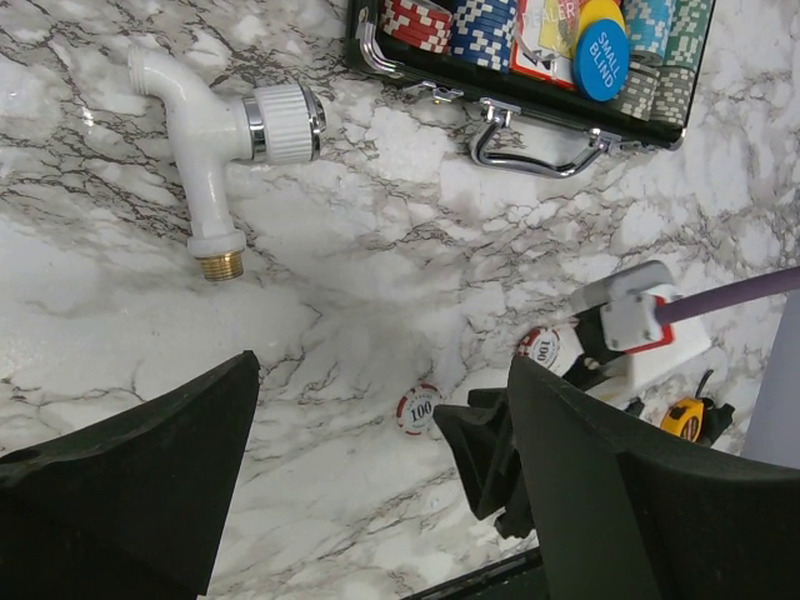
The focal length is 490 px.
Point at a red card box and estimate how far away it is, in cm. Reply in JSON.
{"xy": [545, 25], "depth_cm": 30.2}
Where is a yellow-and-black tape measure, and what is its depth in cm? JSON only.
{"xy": [683, 418], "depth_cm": 56.4}
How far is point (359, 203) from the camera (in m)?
0.300
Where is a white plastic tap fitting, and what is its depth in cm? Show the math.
Pixel: (225, 133)
Edge pixels: (176, 164), (324, 112)
Size in the image = sqrt((324 - 176)**2 + (164 - 112)**2) = 157 px
Actual size ~ 7.4 cm
Depth = focal length * actual size / size in the image = 490 * 7.4 / 157 = 23.1 cm
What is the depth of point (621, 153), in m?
0.418
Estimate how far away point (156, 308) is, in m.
0.254
